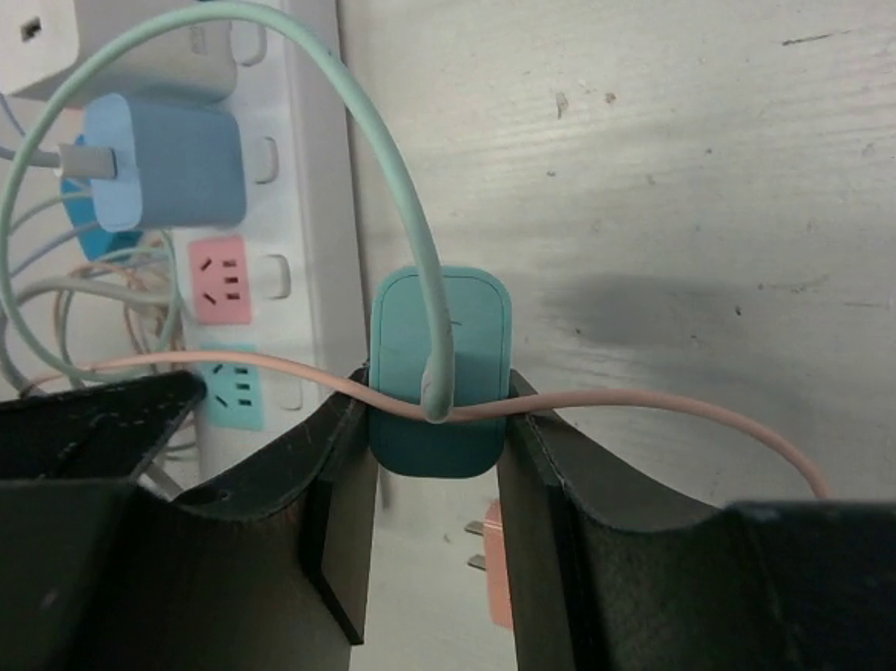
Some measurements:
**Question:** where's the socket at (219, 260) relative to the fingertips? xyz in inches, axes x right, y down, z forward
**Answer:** [-3.2, -1.5, 2.8]

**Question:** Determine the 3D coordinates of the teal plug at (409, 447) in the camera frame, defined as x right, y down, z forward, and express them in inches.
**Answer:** [-0.3, 1.1, 5.0]

